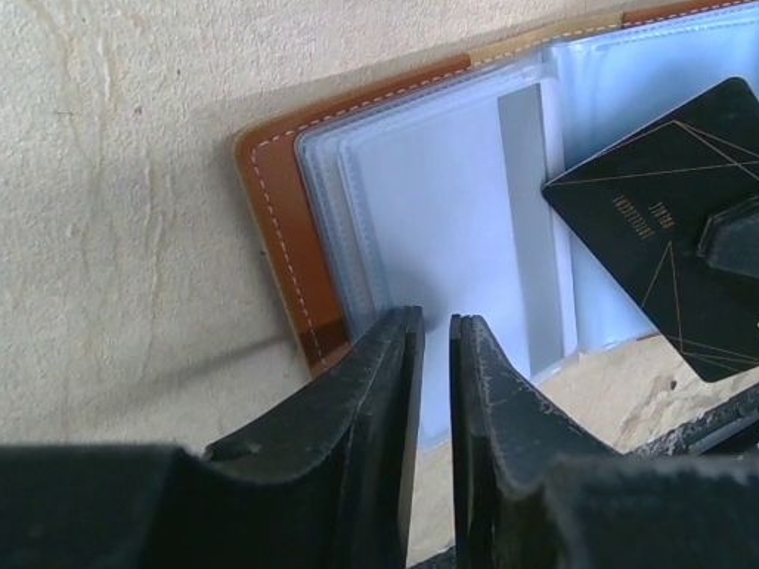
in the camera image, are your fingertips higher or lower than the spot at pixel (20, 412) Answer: In the camera image, the fingertips appear higher than the spot at pixel (20, 412).
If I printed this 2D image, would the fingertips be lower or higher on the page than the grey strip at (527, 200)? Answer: The fingertips are lower in the 2D image.
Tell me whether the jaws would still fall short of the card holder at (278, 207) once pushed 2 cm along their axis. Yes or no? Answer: no
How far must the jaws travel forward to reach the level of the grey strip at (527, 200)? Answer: Looks like 29 mm.
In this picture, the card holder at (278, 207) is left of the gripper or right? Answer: Pretty sure it's left.
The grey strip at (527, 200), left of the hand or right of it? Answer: The answer is right.
